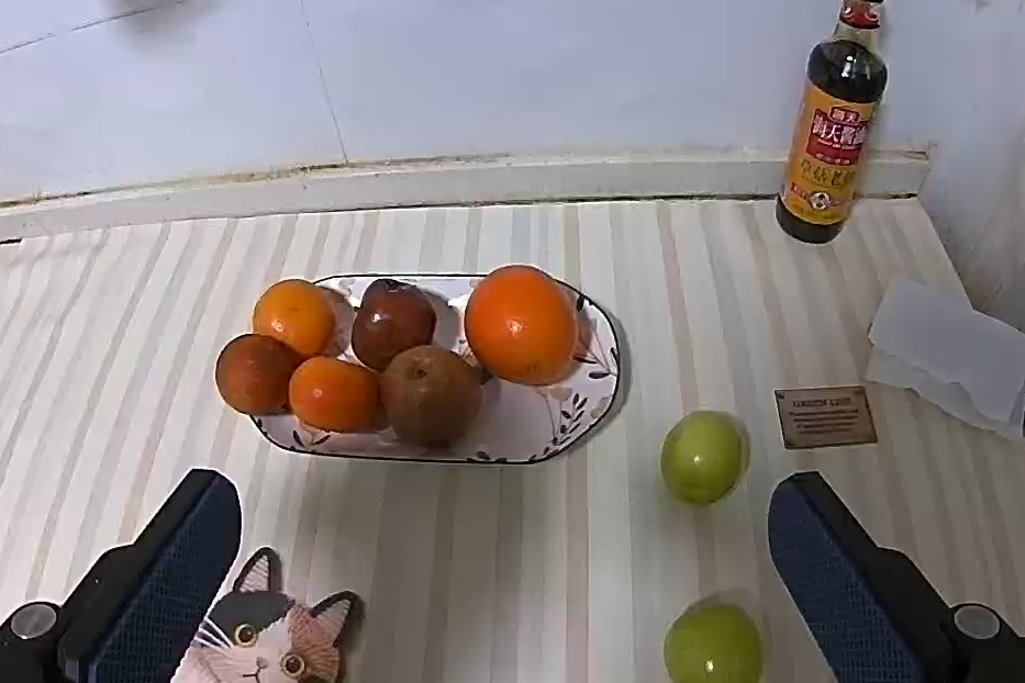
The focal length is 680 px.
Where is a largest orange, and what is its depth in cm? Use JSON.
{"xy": [522, 325], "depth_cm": 43.3}
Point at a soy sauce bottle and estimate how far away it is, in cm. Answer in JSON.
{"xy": [835, 111], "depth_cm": 45.3}
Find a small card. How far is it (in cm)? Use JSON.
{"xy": [824, 418], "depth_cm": 44.7}
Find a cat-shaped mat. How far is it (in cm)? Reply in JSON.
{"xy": [251, 674], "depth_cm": 35.9}
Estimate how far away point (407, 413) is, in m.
0.42
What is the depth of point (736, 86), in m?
0.52
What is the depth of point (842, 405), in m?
0.45
